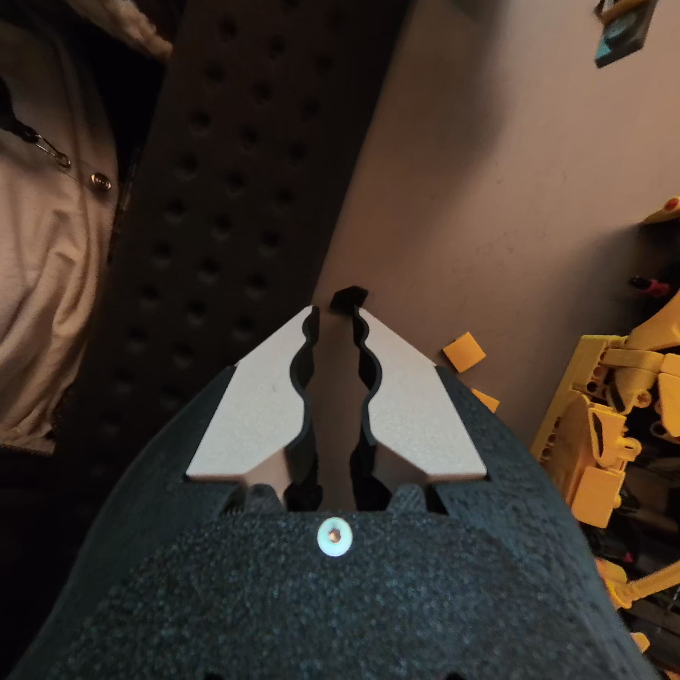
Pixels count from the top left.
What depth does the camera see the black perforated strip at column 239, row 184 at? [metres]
0.137m.

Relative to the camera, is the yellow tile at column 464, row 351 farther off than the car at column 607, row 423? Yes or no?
Yes.

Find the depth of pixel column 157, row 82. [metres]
0.170m.

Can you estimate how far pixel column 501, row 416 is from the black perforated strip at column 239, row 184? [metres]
0.183m.

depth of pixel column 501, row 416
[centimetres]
15.9cm.

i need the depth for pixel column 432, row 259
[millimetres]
157mm.

